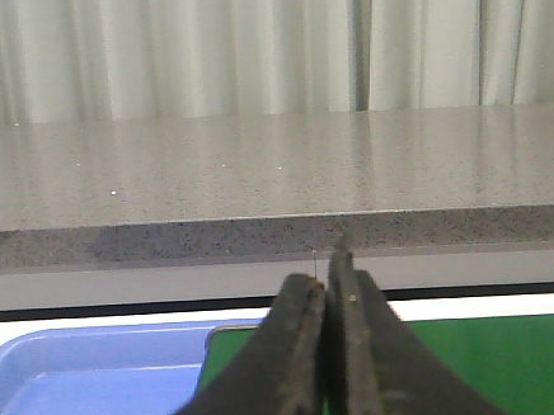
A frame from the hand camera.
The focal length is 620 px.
How far does the spot at 169,408 lie from the point of view of this shot? Roughly is fine. Spell it out. Answer: Nineteen inches.
depth of the spot at 397,328
Roughly is fine. Spell it out. Answer: Four inches.
Which has the larger depth value, the spot at 177,322 or the spot at 419,300? Answer: The spot at 419,300.
What is the true 3D distance from the spot at 177,322 to the spot at 397,328? Roughly is fine. Spell it out. Answer: Eighteen inches.
Where along the depth axis is the spot at 441,10, counting from the camera? Roughly is fine. Spell it out. Answer: Forty-two inches.
Verify: the spot at 536,342 has smaller depth from the camera than the spot at 280,37. Return a boolean. Answer: True
